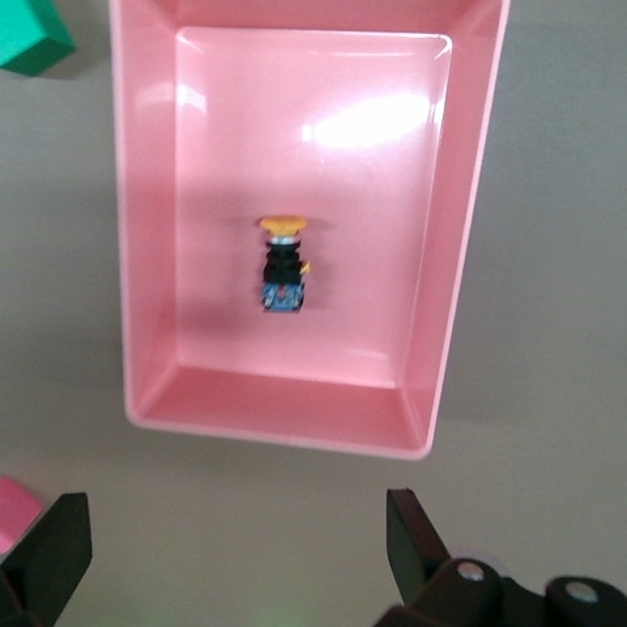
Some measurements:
Looking at the picture, are the fingertips to the right or to the left of the green cube at column 24, row 35?
right
Based on the image, should the gripper go left or right to approach the pink tray at column 335, row 111?
right
